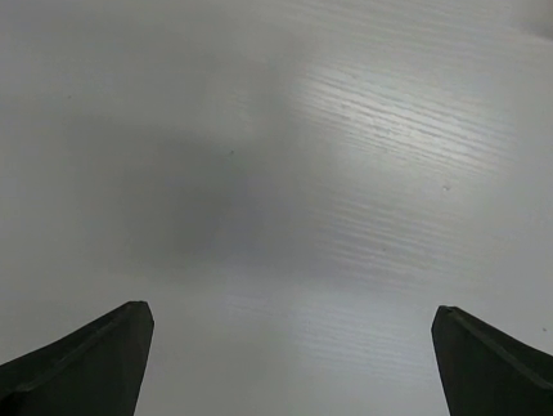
Input: How far off is the surface at [436, 271] from whoever took this picture? Answer in centimeters. Round it. Format: JSON
Output: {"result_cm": 32}
Input: How far off is the surface at [34, 335] from whoever took this picture? Answer in centimeters. Round it. Format: JSON
Output: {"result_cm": 33}
Input: How far off is the surface at [194, 322] from whoever took this picture? Answer in centimeters. Round it. Format: JSON
Output: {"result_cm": 32}
Input: How far off is the surface at [332, 220] from whoever took this picture? Answer in centimeters. Round it. Format: JSON
Output: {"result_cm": 31}
